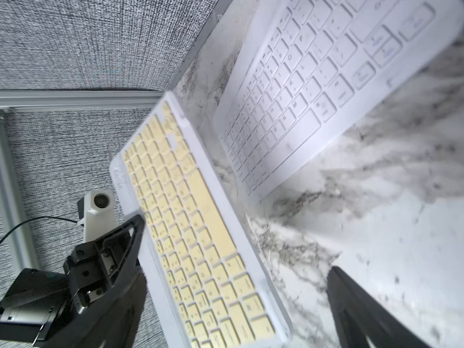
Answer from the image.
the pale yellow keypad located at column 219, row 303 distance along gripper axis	3.9 centimetres
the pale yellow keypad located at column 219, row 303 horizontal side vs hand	Left
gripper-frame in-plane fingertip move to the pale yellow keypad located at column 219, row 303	Left: 1.7 centimetres; down: 8.2 centimetres
